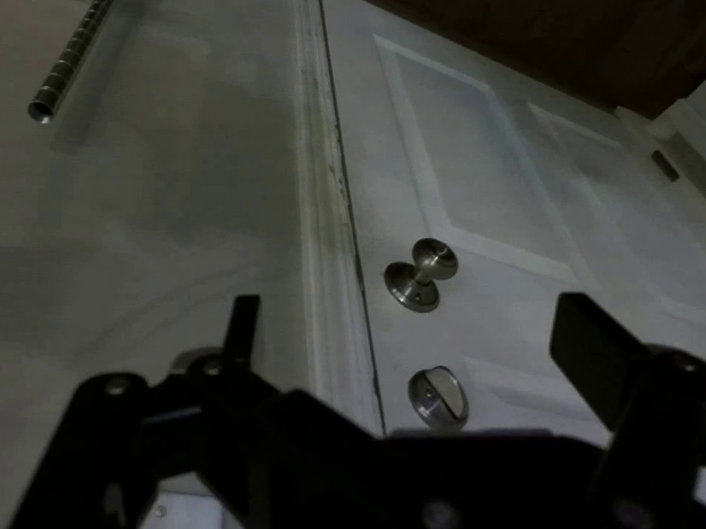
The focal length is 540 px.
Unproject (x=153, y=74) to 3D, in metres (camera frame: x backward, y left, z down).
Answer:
(-0.651, 0.247, -0.235)

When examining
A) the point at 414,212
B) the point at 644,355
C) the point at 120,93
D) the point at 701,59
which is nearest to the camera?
the point at 644,355

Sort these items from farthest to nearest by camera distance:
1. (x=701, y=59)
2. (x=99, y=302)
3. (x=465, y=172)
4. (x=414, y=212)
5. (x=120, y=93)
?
1. (x=701, y=59)
2. (x=465, y=172)
3. (x=414, y=212)
4. (x=120, y=93)
5. (x=99, y=302)

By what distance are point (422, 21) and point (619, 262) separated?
2.496 ft

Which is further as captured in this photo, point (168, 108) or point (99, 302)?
point (168, 108)

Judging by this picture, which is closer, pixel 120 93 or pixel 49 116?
pixel 49 116

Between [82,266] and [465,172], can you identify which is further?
[465,172]

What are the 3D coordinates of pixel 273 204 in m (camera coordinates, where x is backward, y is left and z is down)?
(-0.597, 0.089, -0.067)

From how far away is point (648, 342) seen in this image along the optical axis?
80.0cm

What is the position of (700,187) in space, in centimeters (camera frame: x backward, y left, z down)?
(-143.2, -87.0, -19.3)

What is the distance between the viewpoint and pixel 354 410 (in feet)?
1.478

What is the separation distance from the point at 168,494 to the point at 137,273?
0.189m

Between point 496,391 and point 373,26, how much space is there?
2.857 feet

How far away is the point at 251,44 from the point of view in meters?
0.837

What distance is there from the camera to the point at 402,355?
542mm

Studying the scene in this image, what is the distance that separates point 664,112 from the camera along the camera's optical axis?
1.612m

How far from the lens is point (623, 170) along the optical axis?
1.289 metres

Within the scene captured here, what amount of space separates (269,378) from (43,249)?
0.210 metres

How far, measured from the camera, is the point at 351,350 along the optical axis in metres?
0.494

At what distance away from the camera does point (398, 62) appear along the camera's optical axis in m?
1.086

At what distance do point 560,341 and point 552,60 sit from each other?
1.478m

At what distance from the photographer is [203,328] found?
1.451 feet

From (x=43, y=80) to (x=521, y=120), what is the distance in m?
0.955
